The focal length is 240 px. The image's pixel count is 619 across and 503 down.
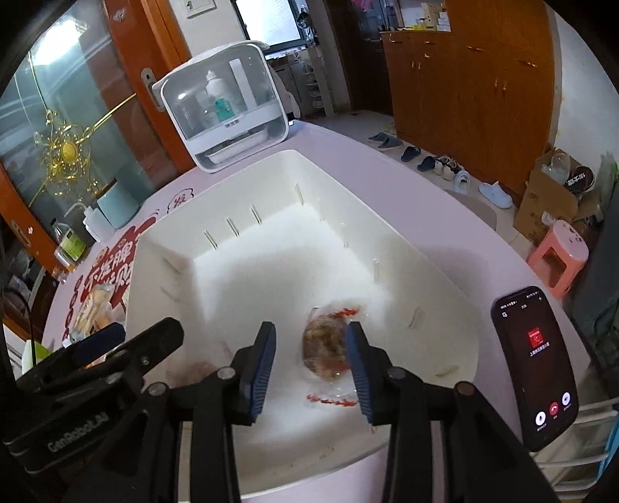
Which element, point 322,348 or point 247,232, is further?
point 247,232

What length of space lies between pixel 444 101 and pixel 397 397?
189.2 centimetres

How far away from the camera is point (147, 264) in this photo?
0.839ft

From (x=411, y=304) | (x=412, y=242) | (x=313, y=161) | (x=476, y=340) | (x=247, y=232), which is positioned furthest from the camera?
(x=313, y=161)

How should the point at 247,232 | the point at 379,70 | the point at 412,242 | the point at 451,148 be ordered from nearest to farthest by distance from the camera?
the point at 412,242 → the point at 247,232 → the point at 451,148 → the point at 379,70

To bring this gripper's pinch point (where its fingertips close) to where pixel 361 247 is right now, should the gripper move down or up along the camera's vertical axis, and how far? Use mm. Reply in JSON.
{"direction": "up", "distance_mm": 55}

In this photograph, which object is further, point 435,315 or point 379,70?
point 379,70

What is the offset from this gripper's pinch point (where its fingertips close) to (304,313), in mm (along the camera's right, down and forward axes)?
(-7, 11, 106)

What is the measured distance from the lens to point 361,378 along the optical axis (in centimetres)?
8.3

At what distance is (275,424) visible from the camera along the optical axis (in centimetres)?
17.4

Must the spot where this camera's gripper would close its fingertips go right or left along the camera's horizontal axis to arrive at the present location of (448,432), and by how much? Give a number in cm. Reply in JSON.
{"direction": "right", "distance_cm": 4.4}

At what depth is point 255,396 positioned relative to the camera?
0.074 meters

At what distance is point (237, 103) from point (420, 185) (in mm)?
438

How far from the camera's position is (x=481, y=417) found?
0.162ft

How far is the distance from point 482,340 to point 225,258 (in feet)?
1.057

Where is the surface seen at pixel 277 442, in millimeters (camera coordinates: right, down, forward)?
(-28, 152, 163)

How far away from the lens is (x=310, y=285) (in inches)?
10.00

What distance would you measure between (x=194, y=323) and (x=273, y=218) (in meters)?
0.183

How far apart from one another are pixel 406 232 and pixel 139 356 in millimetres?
279

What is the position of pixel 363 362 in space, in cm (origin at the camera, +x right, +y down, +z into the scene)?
(2.1, 3.8, 8.6)

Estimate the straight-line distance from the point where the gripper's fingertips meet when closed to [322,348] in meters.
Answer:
0.061

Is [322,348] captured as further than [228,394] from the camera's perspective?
Yes

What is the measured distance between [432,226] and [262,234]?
0.225m

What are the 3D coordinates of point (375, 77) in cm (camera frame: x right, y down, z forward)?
(79.4, -229.2, 210.4)

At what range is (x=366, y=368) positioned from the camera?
8.3cm

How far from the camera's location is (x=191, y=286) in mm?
300

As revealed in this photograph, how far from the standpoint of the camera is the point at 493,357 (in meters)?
0.154
